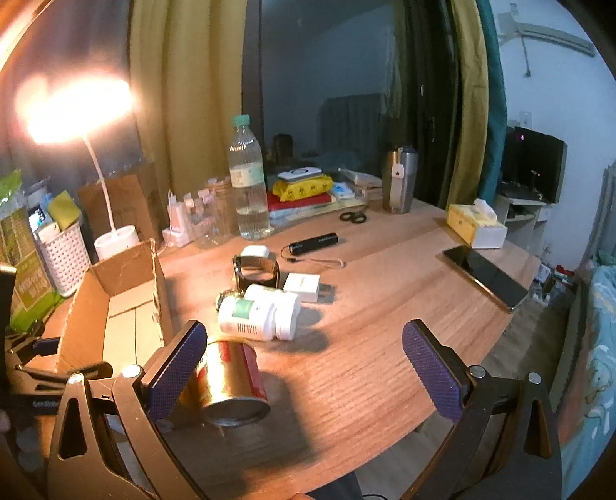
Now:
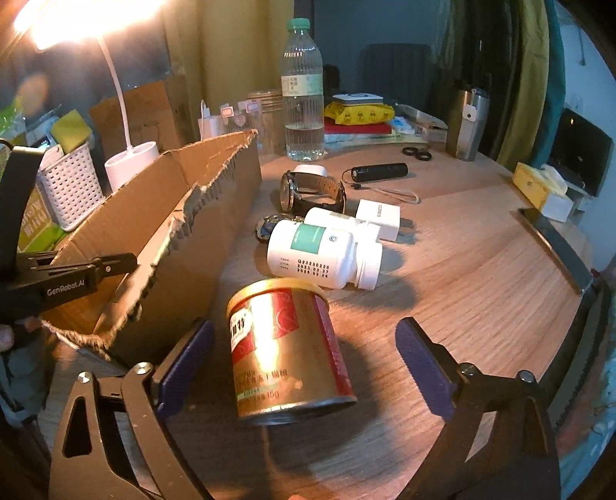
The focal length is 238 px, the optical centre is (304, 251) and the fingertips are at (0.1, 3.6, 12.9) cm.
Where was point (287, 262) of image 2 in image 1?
[230, 324]
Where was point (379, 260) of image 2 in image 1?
[289, 320]
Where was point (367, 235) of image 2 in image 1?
[286, 303]
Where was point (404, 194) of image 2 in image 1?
[331, 261]
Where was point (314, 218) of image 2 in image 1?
[251, 293]
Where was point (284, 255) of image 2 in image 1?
[228, 320]
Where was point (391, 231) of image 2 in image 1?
[311, 296]
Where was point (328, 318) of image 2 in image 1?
[254, 358]
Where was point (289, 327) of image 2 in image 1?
[225, 360]
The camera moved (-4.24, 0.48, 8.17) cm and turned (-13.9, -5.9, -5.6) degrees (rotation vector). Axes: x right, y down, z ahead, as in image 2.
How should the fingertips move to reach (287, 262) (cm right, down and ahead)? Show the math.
In image 1: (230, 324)
Lens distortion: too large to triangulate
Estimated depth ≈ 15.8 cm
Right of the camera = (x - centre x) × depth / focal length = (287 - 304) × 15.8 / 238 = -1.1 cm
Down from the camera = (y - centre y) × depth / focal length = (262 - 251) × 15.8 / 238 = 0.7 cm
Offset = (right, down, depth) - fingertips = (-1.1, 0.7, 15.8) - (0.1, 3.6, 12.9) = (-1.2, -2.9, 2.9) cm
Is that point where the fingertips would close? no
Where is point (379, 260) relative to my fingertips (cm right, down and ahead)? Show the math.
In image 1: (289, 320)
Lens distortion: small
Corrected for the turn = (289, 320) rotated by (13.9, 5.9, 5.6) degrees = (310, 260)
Disparity in x = 310 - 379 = -69 px
Pixels from centre = 310 - 304 = 6 px
Depth = (focal length × move right - pixels from centre × move ahead) / disparity = (238 × (-4.24) - 6 × 8.17) / (-69) = (-1009.12 - 49.02) / (-69) = -1058.14 / (-69) = 15.3 cm
Right of the camera = (x - centre x) × depth / focal length = (379 - 304) × 15.3 / 238 = 4.8 cm
Down from the camera = (y - centre y) × depth / focal length = (260 - 251) × 15.3 / 238 = 0.6 cm
Offset = (right, down, depth) - fingertips = (4.8, 0.6, 15.3) - (0.1, 3.6, 12.9) = (4.7, -3.0, 2.4) cm
Is that point where the fingertips would close? no
